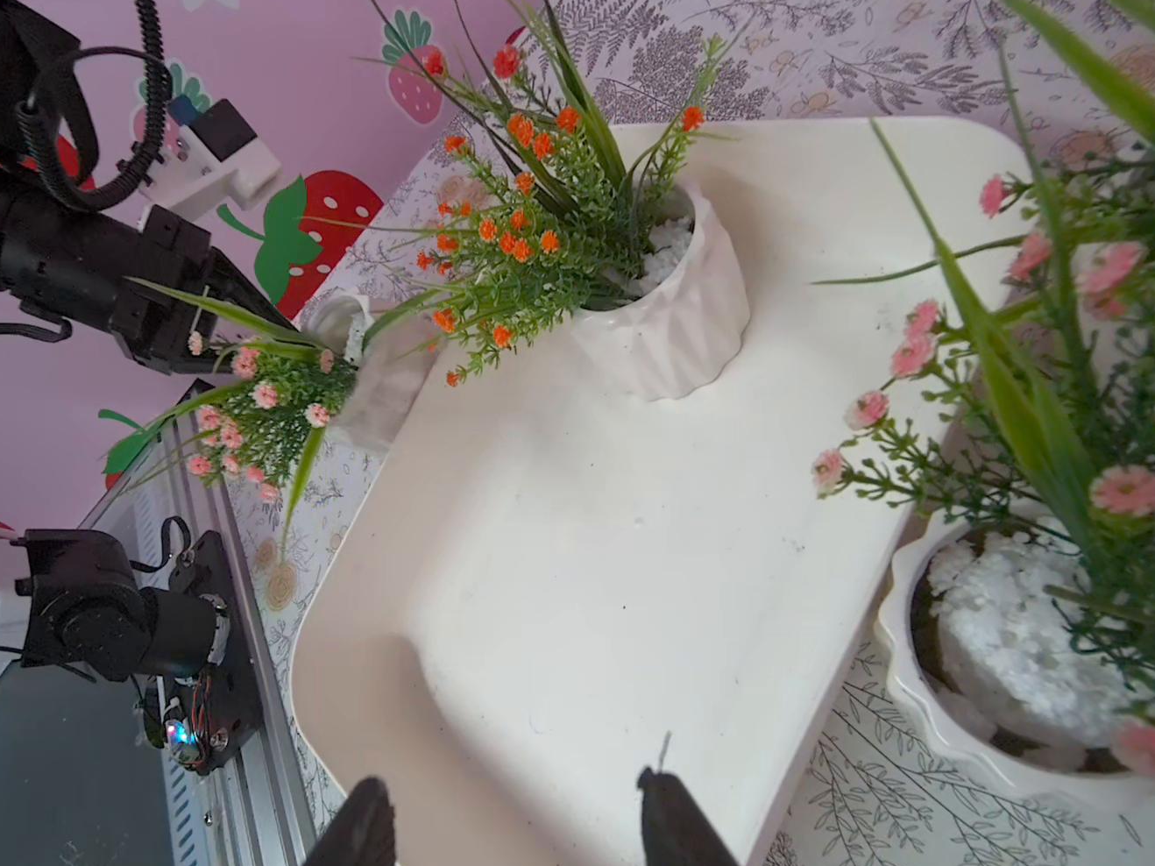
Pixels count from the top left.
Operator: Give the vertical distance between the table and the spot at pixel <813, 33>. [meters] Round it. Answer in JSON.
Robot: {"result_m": 0.00}
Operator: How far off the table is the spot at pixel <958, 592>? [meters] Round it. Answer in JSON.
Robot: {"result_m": 0.06}
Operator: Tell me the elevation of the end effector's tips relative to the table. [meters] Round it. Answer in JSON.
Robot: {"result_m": 0.21}
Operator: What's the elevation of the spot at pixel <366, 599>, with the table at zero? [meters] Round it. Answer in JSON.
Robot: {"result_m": 0.04}
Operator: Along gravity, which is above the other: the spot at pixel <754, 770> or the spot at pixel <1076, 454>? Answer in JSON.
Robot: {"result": "spot at pixel <1076, 454>"}
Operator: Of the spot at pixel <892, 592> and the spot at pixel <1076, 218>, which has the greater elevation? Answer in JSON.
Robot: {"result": "spot at pixel <1076, 218>"}
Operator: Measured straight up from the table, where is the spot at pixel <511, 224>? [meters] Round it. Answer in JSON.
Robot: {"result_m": 0.14}
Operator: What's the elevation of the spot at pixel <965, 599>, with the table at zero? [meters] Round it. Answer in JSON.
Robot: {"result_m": 0.06}
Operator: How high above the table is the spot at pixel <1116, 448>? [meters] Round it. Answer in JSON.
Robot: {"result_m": 0.14}
